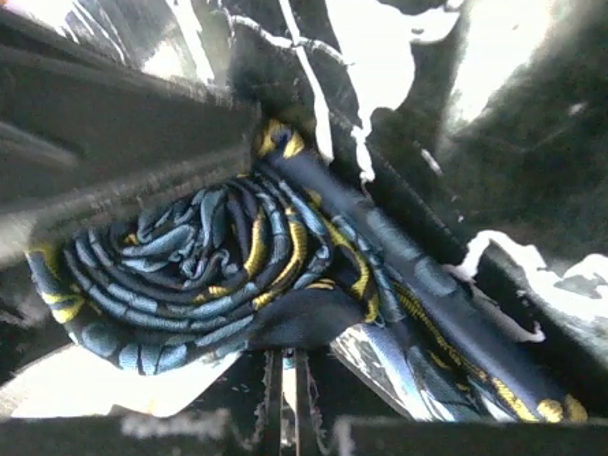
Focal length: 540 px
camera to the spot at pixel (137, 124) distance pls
10.3 cm

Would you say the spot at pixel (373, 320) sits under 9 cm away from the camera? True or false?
false

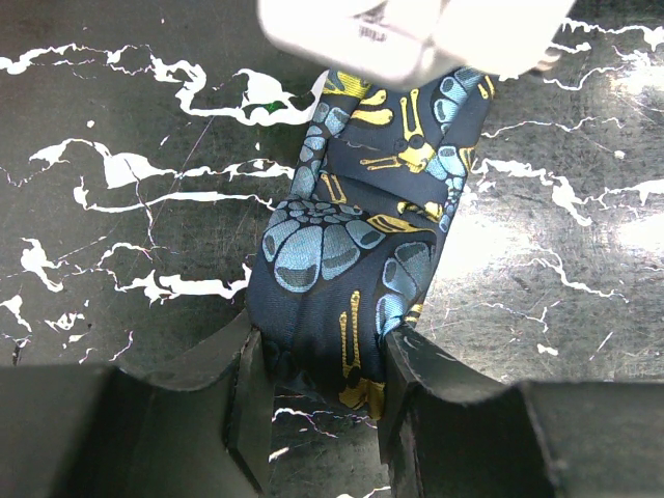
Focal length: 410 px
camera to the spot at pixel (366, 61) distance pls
7.3 cm

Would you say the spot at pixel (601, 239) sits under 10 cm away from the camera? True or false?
false

